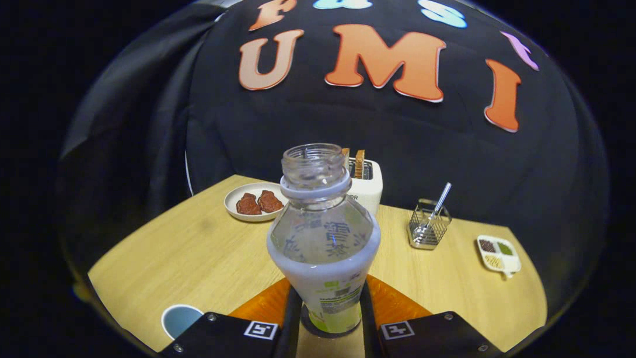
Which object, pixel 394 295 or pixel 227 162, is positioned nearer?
pixel 394 295

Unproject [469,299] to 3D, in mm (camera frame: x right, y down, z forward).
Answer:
(268, 237, 187)

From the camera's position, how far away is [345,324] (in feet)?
0.379

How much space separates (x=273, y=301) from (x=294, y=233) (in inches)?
2.43

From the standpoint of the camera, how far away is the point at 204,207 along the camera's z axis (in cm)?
48.7

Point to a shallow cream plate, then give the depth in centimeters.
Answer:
[233, 209], 46.7 centimeters

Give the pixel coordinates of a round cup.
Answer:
(180,320)

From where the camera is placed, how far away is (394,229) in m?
0.444

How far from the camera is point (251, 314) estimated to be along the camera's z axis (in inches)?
2.94

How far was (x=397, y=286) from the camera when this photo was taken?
255 mm

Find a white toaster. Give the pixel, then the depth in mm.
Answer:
(369, 188), 302 mm

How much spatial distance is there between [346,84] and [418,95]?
20.9 centimetres

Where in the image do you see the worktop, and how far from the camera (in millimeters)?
[199, 261], 286 millimeters

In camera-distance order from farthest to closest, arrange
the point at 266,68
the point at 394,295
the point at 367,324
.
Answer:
the point at 266,68
the point at 394,295
the point at 367,324

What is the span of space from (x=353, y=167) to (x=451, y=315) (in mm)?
352

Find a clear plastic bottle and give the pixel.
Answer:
(323, 243)

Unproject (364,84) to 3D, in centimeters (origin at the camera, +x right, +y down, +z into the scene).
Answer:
(12.5, -31.5, 48.0)

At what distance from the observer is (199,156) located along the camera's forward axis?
0.858 meters

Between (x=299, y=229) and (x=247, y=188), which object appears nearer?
(x=299, y=229)

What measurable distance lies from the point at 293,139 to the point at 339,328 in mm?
608

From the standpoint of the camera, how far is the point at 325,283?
75 millimetres

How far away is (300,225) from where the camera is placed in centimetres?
7.9

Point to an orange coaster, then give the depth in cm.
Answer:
(263, 305), 8.6 cm
